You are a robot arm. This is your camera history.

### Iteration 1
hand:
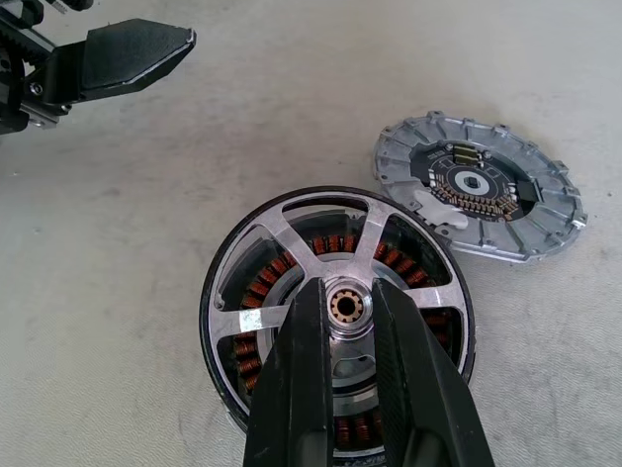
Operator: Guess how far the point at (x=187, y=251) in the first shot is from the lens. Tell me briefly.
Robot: I'd say 0.185 m.
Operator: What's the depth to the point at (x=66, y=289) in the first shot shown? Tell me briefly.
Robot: Estimated at 0.183 m.

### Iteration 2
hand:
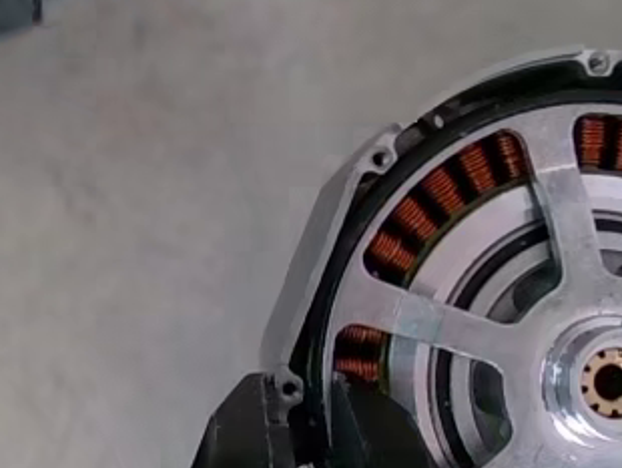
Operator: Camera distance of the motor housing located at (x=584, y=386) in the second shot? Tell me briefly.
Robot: 0.099 m.
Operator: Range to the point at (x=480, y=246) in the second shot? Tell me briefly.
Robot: 0.106 m.
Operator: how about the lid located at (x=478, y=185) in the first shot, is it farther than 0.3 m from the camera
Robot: No.
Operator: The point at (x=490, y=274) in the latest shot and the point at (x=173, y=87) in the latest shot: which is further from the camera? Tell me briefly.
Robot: The point at (x=173, y=87) in the latest shot lies farther out.
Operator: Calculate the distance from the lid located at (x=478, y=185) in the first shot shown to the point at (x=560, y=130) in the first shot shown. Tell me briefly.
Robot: Close to 0.070 m.
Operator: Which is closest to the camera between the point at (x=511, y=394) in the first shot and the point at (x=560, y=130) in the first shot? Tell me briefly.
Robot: Should be the point at (x=511, y=394) in the first shot.
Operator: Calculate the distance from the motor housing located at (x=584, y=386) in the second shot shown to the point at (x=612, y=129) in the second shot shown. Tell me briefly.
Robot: They're about 0.034 m apart.
